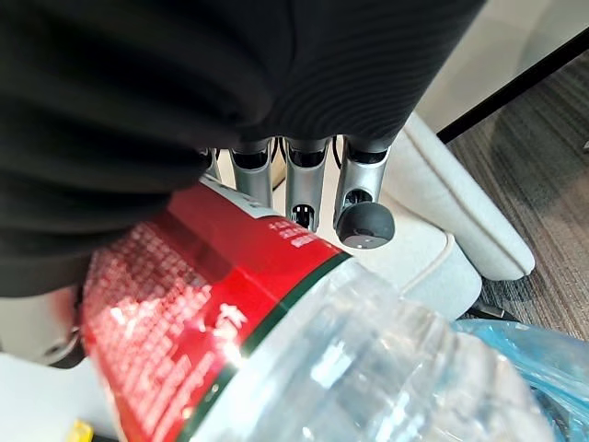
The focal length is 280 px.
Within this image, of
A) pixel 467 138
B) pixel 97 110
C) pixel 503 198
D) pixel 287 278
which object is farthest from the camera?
pixel 467 138

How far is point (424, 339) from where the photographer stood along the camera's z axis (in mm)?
64

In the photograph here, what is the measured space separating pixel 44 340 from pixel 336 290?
0.078 m

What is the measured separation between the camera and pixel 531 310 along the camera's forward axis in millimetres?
494

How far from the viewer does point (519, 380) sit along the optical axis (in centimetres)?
7.0

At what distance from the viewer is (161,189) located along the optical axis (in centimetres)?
6.0

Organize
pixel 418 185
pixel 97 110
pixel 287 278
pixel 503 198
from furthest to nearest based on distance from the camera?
pixel 503 198 → pixel 418 185 → pixel 287 278 → pixel 97 110

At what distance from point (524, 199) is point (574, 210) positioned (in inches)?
3.81

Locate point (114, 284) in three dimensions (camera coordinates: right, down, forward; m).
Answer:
(-0.043, 0.013, 0.070)

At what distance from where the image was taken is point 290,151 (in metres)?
0.113

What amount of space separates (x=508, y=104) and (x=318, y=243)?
0.991 metres

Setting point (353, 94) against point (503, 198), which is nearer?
point (353, 94)

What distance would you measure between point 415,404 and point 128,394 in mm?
63

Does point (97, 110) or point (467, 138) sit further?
point (467, 138)

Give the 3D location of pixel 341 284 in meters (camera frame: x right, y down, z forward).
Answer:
(0.013, 0.012, 0.066)

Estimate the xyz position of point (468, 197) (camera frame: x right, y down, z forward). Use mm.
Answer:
(230, -45, 347)

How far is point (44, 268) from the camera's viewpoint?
0.199ft

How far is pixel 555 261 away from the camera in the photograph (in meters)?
0.502

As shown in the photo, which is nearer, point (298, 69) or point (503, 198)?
point (298, 69)

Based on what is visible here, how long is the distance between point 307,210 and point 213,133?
3.26 inches

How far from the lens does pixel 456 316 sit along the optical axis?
471 millimetres

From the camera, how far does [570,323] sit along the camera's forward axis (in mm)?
442
